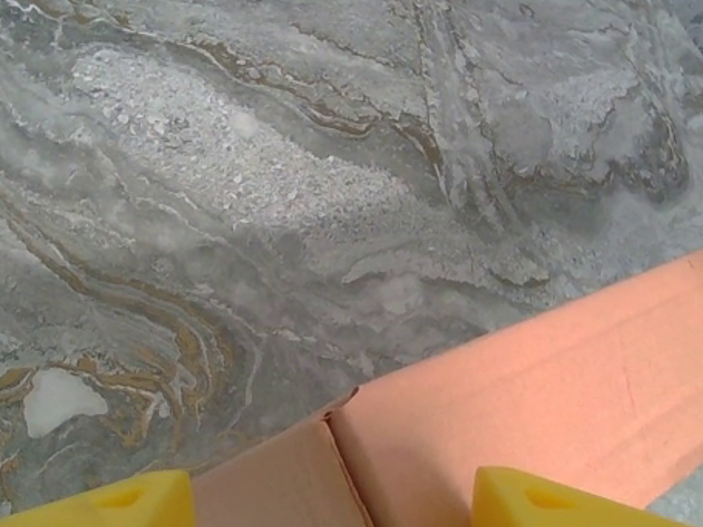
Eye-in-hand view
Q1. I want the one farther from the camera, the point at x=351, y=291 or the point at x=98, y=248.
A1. The point at x=351, y=291, it's more distant.

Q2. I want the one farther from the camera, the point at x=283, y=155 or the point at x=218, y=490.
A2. The point at x=283, y=155, it's more distant.

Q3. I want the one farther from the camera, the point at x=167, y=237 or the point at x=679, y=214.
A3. The point at x=679, y=214, it's more distant.

